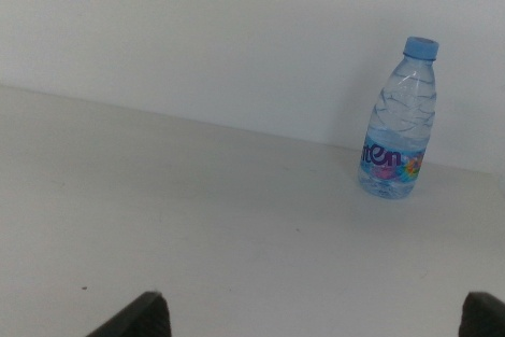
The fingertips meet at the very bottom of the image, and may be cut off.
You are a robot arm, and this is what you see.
Sideways adjustment for the bottle?
[a] left 4 inches
[b] right 4 inches
-> b
how far forward along the approach axis is the bottle relative to the finger tips
[a] 9 inches
[b] 16 inches
[c] 28 inches
-> b
